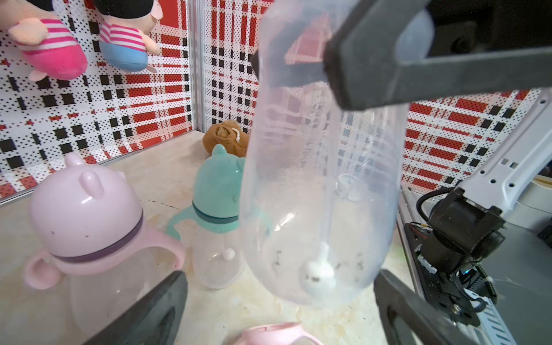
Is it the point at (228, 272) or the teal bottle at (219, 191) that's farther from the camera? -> point at (228, 272)
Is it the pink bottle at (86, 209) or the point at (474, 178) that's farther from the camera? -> point at (474, 178)
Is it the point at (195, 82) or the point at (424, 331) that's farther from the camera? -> point at (195, 82)
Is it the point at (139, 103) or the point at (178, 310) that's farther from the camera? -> point at (139, 103)
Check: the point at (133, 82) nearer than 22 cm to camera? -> no
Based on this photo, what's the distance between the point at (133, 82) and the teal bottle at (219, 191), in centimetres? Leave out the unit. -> 53.9
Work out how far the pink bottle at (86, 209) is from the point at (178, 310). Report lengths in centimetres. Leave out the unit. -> 11.7
